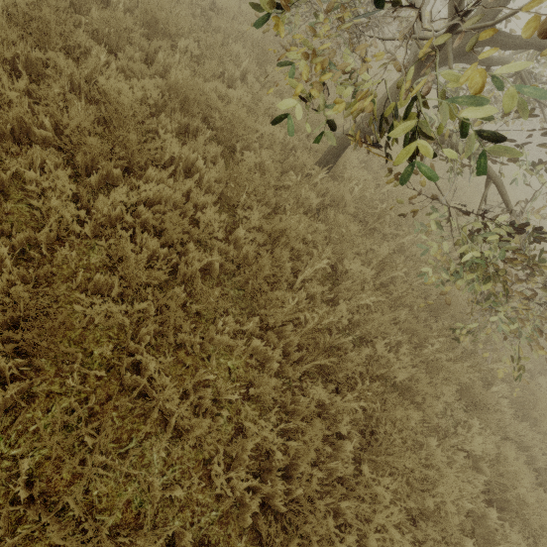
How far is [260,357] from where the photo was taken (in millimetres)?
3858

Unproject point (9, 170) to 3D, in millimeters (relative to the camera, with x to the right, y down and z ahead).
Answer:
(-2685, -1046, 3126)

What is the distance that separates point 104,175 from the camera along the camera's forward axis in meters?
3.83

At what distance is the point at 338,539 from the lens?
2969 millimetres

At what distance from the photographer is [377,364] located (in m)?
4.57

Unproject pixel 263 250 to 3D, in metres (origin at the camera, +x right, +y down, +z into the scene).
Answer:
(-0.15, -0.33, 4.40)

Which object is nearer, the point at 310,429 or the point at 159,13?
the point at 310,429

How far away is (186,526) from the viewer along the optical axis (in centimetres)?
280

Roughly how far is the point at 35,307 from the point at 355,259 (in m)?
4.31

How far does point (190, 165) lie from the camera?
478 centimetres

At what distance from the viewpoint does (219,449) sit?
3.22m

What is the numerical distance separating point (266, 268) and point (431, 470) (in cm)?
313

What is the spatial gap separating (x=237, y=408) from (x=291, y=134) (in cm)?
285

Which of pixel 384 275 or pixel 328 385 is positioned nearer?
pixel 328 385

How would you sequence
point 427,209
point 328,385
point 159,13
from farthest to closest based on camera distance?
1. point 427,209
2. point 159,13
3. point 328,385

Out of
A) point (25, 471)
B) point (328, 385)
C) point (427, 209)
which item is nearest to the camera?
point (25, 471)

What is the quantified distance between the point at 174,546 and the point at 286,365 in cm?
191

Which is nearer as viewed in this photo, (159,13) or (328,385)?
(328,385)

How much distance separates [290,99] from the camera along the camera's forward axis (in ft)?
6.52

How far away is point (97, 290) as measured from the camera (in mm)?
3286

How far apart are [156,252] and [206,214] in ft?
2.57

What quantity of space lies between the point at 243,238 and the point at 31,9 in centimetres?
431

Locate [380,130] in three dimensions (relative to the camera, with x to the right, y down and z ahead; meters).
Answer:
(0.81, -1.09, 2.42)
